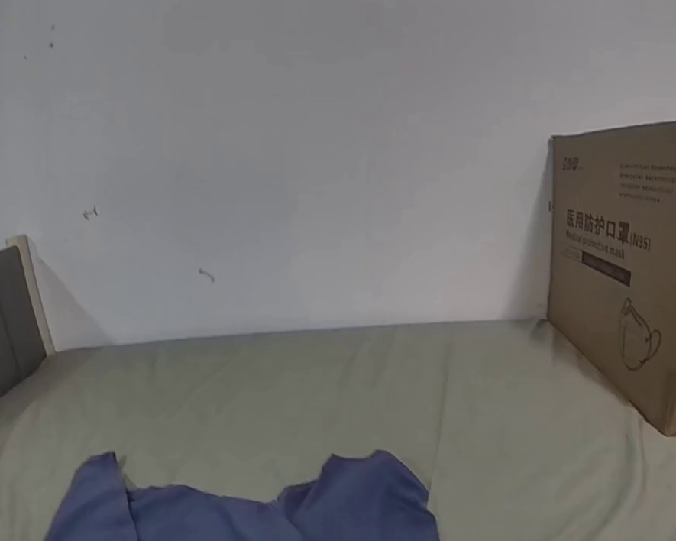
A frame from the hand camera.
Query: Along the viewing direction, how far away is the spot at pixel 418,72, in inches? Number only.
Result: 40.5
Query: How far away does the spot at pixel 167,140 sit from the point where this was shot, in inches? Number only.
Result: 42.9
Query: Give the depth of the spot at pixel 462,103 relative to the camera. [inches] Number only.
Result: 40.9
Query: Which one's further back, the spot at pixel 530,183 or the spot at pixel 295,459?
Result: spot at pixel 530,183
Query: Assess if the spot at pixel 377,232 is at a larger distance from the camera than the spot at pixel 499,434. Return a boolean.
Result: True
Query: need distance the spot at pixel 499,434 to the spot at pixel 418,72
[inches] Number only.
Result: 34.0
